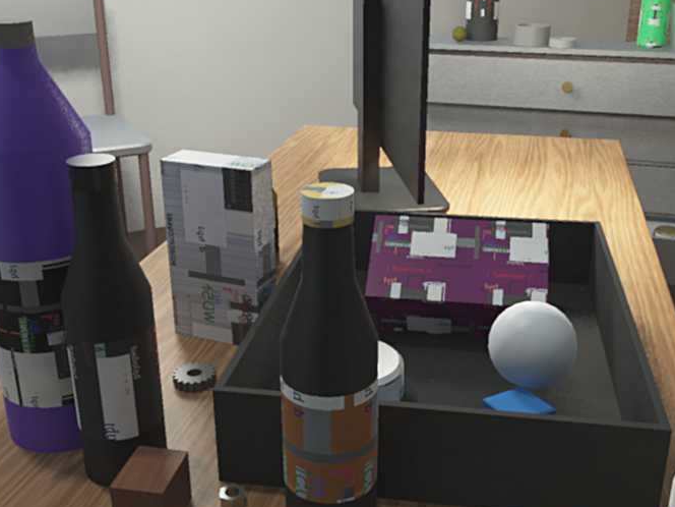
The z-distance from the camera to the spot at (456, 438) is 54.8 centimetres.
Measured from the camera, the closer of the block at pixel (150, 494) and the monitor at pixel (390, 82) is the block.
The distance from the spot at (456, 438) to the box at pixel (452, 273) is 24.0 centimetres.
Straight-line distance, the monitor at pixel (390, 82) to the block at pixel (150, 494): 69.0 centimetres.
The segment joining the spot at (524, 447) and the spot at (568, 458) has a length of 2.9 centimetres.
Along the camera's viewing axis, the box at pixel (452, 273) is 76.3 centimetres out.
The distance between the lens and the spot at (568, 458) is 53.9 centimetres.
